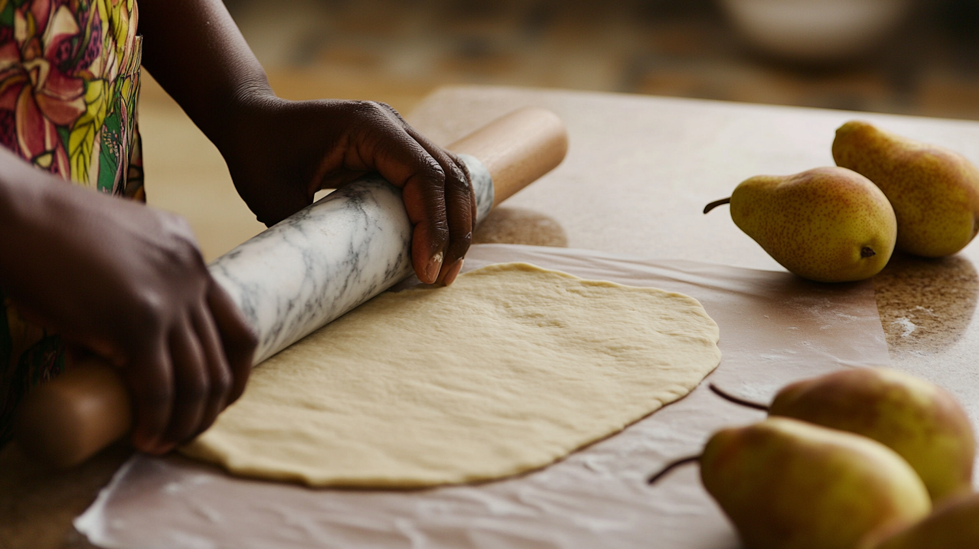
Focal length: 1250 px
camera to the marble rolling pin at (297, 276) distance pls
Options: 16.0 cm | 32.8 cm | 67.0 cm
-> 67.0 cm
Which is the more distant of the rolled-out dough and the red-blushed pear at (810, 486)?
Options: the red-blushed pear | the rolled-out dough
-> the rolled-out dough
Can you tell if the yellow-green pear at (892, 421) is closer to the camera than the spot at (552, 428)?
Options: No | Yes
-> Yes
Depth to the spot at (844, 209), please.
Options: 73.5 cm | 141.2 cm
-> 73.5 cm
